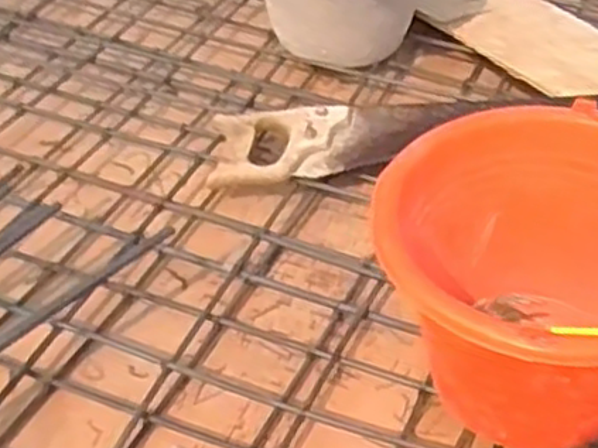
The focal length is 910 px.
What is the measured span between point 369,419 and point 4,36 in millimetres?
776

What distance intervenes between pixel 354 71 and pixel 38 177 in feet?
1.409

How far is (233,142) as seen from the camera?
103.4cm

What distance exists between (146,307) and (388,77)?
0.492 metres

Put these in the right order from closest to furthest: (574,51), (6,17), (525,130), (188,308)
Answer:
(525,130)
(188,308)
(574,51)
(6,17)

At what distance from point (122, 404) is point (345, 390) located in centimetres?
19.8

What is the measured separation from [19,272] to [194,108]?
1.062ft

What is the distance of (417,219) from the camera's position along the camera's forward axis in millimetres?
760

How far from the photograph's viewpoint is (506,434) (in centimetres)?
71.6

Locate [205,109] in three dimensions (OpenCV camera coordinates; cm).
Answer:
(-11.4, -14.1, 114.7)

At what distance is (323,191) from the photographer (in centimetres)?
103.8

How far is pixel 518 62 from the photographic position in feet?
3.796

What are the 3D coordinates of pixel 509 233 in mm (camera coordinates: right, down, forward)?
(192, 9, 816)

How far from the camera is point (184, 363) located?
2.723ft

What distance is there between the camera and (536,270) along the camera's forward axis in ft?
2.714

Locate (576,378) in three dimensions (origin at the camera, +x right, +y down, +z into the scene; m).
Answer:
(0.197, 0.110, 0.633)

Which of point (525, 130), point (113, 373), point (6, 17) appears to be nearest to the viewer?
point (525, 130)

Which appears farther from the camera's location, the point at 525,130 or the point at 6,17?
the point at 6,17

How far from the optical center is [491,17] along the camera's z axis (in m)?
1.252

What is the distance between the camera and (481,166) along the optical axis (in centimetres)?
77.3

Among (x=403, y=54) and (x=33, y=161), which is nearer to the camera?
(x=33, y=161)

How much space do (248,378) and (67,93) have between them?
0.509m

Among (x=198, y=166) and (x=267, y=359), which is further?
(x=198, y=166)
